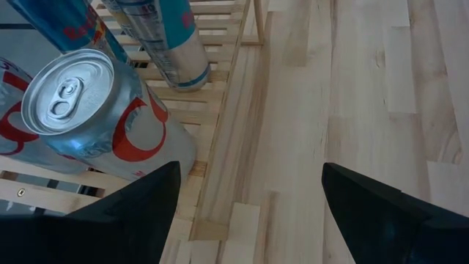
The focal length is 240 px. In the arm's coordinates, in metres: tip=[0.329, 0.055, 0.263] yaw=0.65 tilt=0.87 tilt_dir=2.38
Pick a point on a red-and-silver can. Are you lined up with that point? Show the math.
Red-and-silver can: pixel (22, 145)
Spot straight below the gripper: (279, 237)
Offset right in the image ≈ -0.181 m
Offset up in the image ≈ 0.043 m
Image right, in the arm's axes = (cos(yaw), sin(yaw)) = (cos(0.65), sin(0.65)) = (0.796, 0.605)
Image up, in the arm's axes = (-sin(yaw), cos(yaw)) = (-0.605, 0.796)
Move = offset right × image right + offset up × image up = -0.181 × (0.796, 0.605) + 0.043 × (-0.605, 0.796) = (-0.170, -0.075) m
Goal = tip + move = (0.329, 0.055) + (-0.170, -0.075) = (0.159, -0.020) m
Length of the move = √((-0.170)² + (-0.075)²) = 0.186 m
Lined up (within 0.02 m)? 0.186 ≥ 0.02, so no
